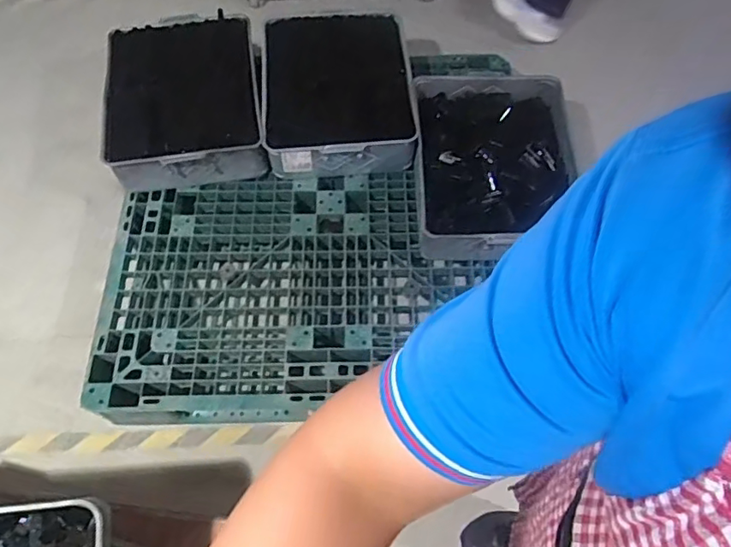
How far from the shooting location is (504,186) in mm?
1269

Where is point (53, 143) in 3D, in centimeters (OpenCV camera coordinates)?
(-89.9, -37.6, 160.5)

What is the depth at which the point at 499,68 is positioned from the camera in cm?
148.3

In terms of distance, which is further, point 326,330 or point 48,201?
point 48,201

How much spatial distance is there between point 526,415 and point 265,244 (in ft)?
3.808

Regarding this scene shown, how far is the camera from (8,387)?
1298 millimetres

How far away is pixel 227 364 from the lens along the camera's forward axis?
1248 mm

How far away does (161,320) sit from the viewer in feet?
4.121

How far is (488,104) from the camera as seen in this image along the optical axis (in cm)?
137.5

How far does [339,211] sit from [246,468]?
2.097 ft

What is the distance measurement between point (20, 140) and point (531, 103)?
1421mm

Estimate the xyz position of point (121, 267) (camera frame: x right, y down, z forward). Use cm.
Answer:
(-57.0, -1.5, 130.4)

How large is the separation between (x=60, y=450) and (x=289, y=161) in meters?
0.837

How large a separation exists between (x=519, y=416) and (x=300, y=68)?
1.244 meters

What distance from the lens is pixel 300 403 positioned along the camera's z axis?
47.44 inches

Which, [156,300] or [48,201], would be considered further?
[48,201]

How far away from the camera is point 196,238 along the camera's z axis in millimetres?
1343

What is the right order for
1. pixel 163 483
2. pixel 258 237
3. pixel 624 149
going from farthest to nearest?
pixel 258 237 > pixel 163 483 > pixel 624 149

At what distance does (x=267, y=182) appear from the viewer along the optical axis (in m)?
1.390

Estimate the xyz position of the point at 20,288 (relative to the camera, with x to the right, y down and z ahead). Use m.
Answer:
(-0.889, 0.039, 1.434)

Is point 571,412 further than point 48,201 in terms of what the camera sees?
No

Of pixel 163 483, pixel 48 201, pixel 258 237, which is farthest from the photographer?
pixel 48 201

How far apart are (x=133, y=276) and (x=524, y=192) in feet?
3.025
